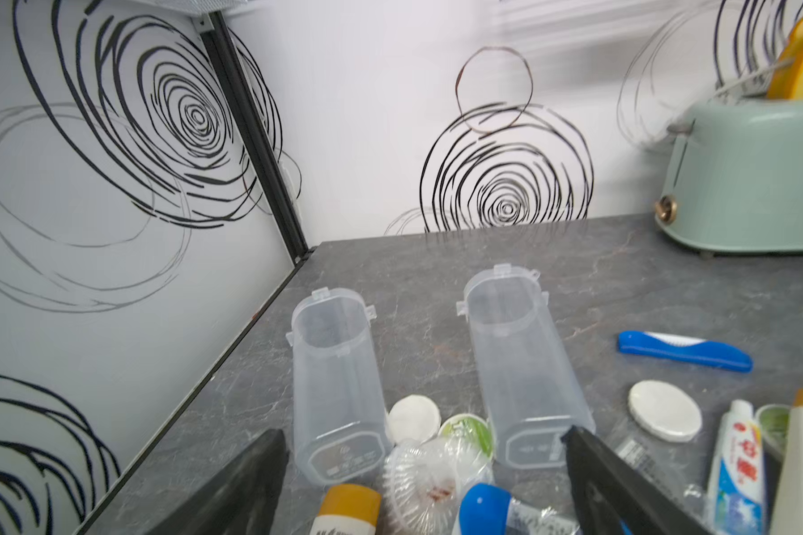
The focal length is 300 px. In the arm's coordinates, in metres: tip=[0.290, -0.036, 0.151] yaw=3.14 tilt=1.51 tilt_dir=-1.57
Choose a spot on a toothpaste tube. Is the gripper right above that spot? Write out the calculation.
Toothpaste tube: at (737, 487)
Where the gripper would land: below the picture
Offset right in the picture ≈ 0.181 m
Offset up in the picture ≈ 0.039 m
Picture right, in the arm's axes = (cos(yaw), sin(yaw)) = (cos(3.14), sin(3.14)) = (-1.000, 0.002)
Picture up, in the arm's axes = (-sin(yaw), cos(yaw)) = (-0.002, -1.000)
Move = offset right × picture right + offset up × picture up = 0.181 × (-1.000, 0.002) + 0.039 × (-0.002, -1.000) = (-0.181, -0.039) m
New position = tip + move = (0.290, -0.036) + (-0.181, -0.039) = (0.109, -0.075) m
Length of the move = √((-0.181)² + (-0.039)²) = 0.185 m
Lined up (within 0.02 m)? 0.185 ≥ 0.02, so no
